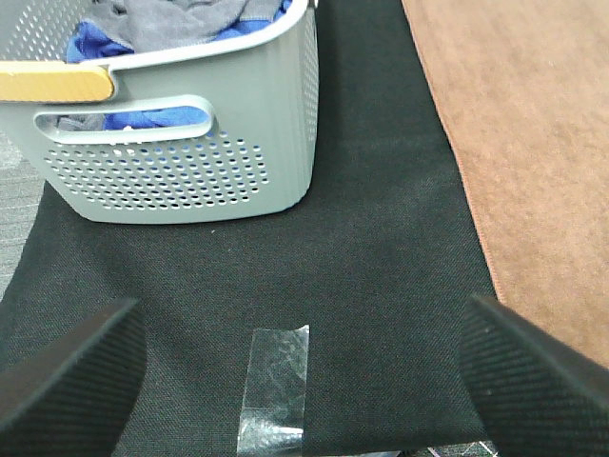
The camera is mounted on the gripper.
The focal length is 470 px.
**Question:** Which one's nearer, the basket @ (189, 162) or the spot at (26, 205)?
**Answer:** The basket @ (189, 162)

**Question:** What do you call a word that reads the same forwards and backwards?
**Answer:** a palindrome

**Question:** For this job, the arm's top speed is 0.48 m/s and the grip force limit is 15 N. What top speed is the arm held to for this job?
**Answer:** 0.48 m/s

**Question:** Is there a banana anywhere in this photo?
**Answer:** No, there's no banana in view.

**Question:** Let me know the depth of the spot at (579, 142). Report lengths in centimetres.
**Answer:** 45.1 cm

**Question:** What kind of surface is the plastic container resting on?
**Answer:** It's resting on a dark, woven-looking fabric covering.

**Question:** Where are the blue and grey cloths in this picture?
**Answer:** inside the basket

